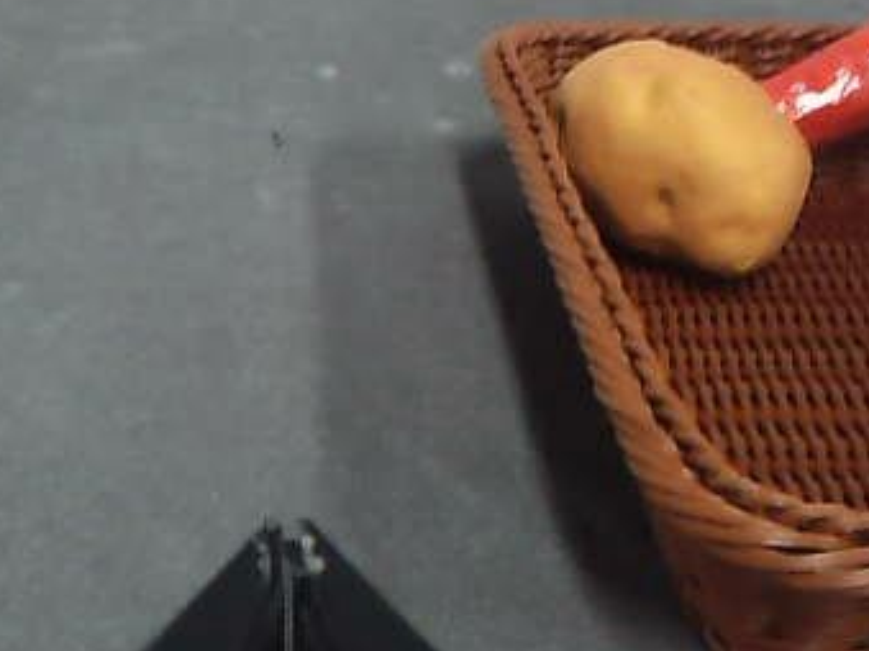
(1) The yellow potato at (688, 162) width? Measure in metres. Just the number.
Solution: 0.080
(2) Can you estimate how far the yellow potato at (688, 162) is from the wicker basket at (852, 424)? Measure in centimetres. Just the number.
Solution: 9.0
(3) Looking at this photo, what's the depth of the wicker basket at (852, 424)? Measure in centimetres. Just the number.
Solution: 32.3
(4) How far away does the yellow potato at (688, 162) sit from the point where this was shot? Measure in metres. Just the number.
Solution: 0.356
